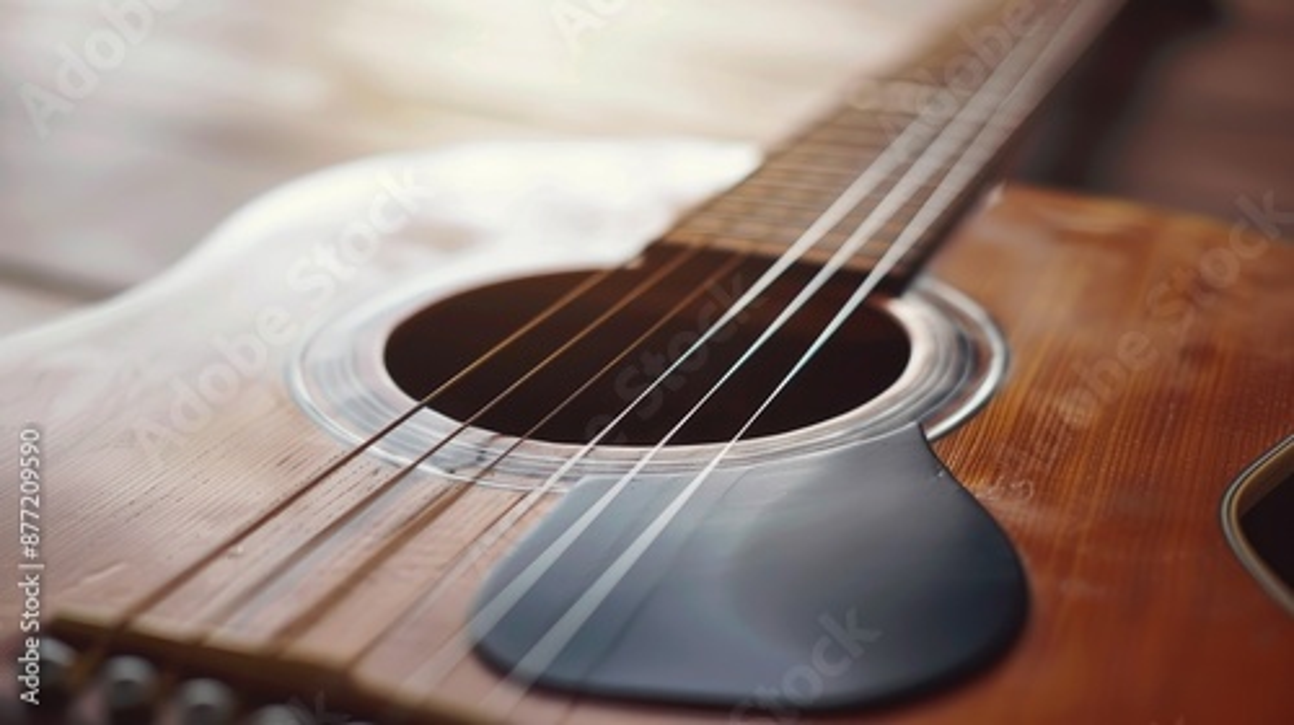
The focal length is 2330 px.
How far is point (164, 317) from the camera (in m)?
0.431
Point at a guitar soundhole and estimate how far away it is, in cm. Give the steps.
Pixel: (645, 356)
Edges: (386, 361), (909, 350)
Size in pixels = √((909 − 386)² + (361 − 350)²) = 523 px
True size ≈ 10.0 cm
Distance = focal length × true size / size in pixels = 2330 × 10.0 / 523 = 44.6 cm
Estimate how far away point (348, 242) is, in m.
0.468
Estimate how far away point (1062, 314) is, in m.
0.445
